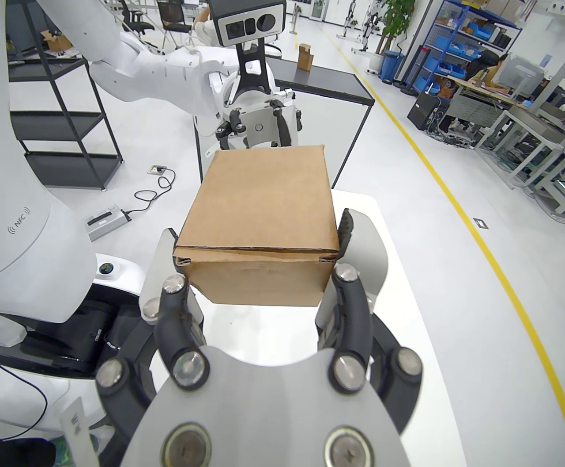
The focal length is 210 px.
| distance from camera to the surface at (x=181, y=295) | 8.4 centimetres |
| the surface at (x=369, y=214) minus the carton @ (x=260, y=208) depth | 59.9 centimetres |
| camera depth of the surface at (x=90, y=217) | 113.2 centimetres |
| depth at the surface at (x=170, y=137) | 191.3 centimetres |
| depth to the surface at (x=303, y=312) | 48.1 centimetres |
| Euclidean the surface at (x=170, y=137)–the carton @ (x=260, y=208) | 217.4 centimetres |
